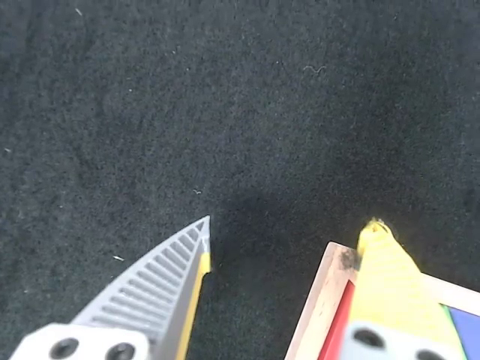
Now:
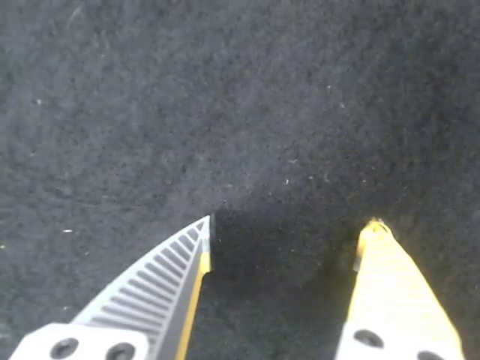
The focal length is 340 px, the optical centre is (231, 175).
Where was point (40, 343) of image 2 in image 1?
on the gripper
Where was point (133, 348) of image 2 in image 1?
on the gripper
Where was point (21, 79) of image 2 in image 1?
out of view
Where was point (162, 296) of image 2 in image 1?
moved
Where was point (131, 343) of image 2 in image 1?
on the gripper
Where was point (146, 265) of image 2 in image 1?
on the gripper
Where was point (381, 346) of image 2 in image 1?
on the gripper
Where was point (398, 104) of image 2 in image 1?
[72, 133]
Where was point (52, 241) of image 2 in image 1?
out of view
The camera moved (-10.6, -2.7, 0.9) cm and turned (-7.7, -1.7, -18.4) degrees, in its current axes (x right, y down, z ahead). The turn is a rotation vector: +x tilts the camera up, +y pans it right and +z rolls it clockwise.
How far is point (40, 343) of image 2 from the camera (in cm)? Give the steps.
Same point in image 1: it moves with the camera, so can't triangulate
Estimated depth ≈ 7.0 cm
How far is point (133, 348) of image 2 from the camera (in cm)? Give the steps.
Same point in image 1: it moves with the camera, so can't triangulate
Estimated depth ≈ 7.1 cm
